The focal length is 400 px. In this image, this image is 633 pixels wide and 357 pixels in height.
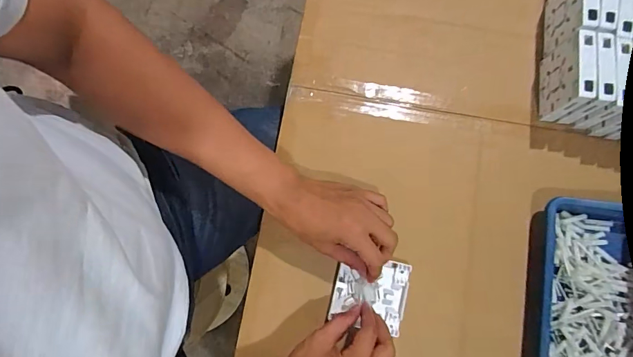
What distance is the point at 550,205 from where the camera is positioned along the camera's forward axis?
1.614 feet

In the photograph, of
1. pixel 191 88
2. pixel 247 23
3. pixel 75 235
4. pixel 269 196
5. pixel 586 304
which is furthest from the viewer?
pixel 247 23

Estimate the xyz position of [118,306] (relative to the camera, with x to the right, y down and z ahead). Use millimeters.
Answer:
(-135, 88, 274)

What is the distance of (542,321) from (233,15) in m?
1.25

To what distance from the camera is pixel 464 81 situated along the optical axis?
1.845 ft

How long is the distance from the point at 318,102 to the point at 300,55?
0.240 ft

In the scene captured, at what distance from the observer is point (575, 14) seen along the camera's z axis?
19.81 inches

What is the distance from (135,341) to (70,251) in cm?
9.9

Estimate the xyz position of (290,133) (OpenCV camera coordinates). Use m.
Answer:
(-0.034, -0.060, 0.534)

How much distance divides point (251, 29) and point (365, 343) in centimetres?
117.6

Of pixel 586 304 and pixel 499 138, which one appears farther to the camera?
pixel 499 138

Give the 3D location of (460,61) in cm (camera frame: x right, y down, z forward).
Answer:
(20.5, -16.7, 57.1)

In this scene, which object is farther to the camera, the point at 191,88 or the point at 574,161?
the point at 574,161

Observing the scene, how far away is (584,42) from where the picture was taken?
1.560 feet

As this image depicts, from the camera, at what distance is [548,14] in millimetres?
560

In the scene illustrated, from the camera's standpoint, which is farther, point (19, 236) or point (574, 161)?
point (574, 161)

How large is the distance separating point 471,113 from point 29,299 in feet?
1.70

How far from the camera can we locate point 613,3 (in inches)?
19.13

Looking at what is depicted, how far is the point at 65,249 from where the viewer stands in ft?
0.77

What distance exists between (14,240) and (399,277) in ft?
1.31

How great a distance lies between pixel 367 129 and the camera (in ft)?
1.84

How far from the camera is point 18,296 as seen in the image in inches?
7.93

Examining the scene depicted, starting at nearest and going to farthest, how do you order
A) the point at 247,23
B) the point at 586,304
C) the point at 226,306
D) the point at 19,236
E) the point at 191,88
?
the point at 19,236 → the point at 191,88 → the point at 586,304 → the point at 226,306 → the point at 247,23
